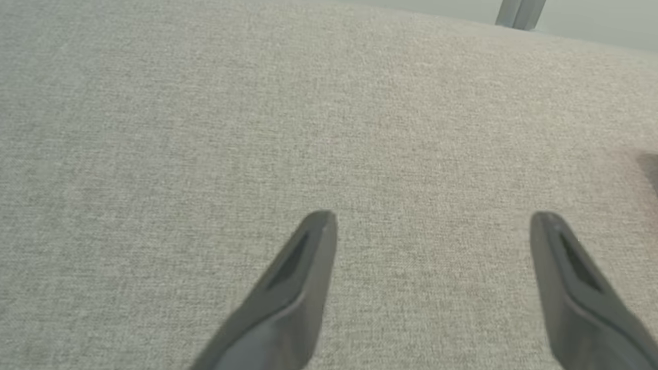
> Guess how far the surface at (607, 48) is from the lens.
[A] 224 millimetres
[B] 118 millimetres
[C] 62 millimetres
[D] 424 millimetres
[D]
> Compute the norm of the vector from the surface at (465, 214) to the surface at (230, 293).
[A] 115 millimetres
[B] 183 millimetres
[A]
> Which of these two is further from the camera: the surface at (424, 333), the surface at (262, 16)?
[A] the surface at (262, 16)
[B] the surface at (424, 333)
[A]
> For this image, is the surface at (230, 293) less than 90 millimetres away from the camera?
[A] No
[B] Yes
[A]
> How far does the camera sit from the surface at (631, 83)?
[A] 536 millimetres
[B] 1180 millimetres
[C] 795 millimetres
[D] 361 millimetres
[D]
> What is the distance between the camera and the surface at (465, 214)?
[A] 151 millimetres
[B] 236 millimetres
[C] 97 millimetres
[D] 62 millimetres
[B]
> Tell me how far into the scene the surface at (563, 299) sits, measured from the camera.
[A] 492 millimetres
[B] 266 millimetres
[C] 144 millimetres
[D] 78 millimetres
[D]
